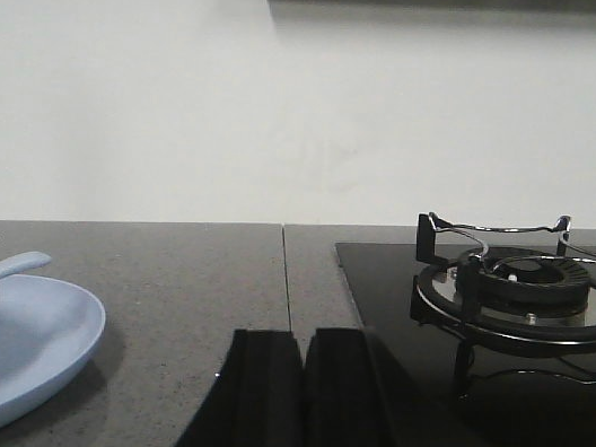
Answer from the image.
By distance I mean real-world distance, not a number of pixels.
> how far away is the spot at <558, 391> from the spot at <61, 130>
606mm
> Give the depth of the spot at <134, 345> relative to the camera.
394mm
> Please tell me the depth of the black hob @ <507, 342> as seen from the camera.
400mm
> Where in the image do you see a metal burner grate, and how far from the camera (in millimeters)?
<535, 279>, 471mm
